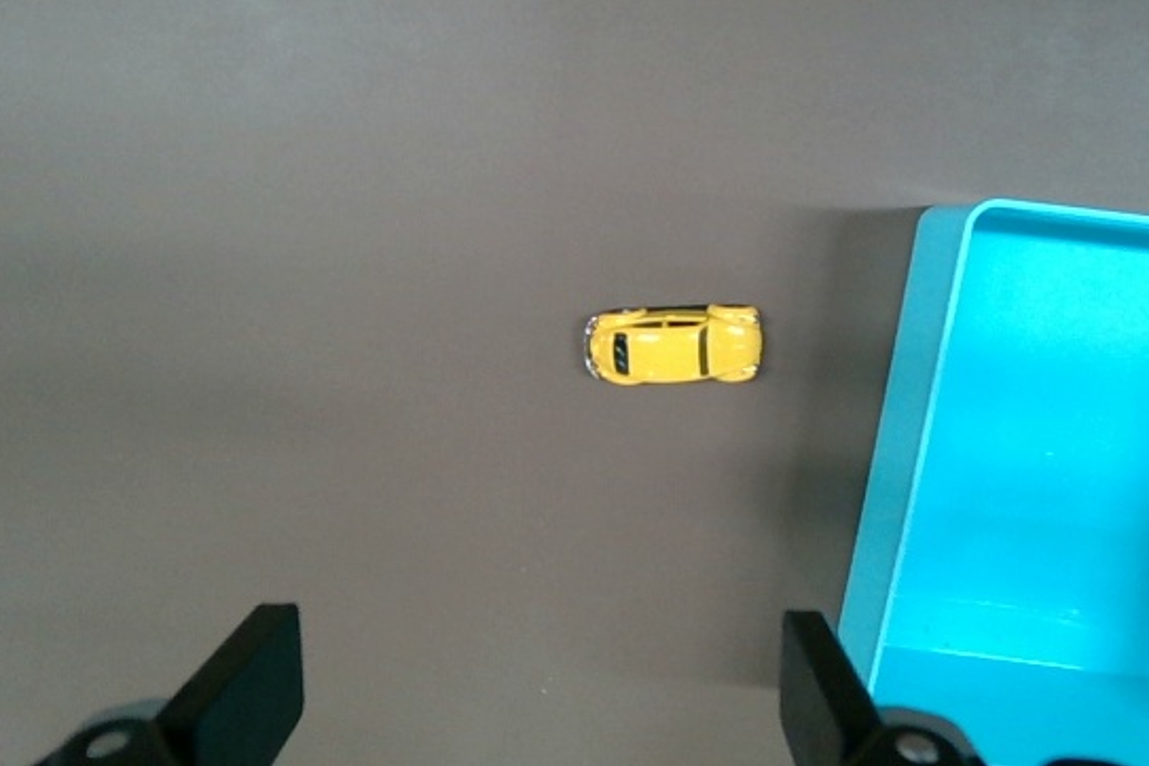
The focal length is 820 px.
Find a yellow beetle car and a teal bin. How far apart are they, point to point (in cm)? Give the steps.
Yellow beetle car: at (680, 341), depth ≈ 49.4 cm
Teal bin: at (1061, 580), depth ≈ 54.3 cm
Difference across the image ≈ 30.6 cm
Depth difference = 54.3 - 49.4 = 4.9 cm
Distance = √(difference across the image² + depth difference²) = √(30.6² + 4.9²) = 31.0 cm
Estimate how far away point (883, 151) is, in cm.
49.6
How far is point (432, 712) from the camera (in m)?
0.59
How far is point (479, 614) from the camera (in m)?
0.57
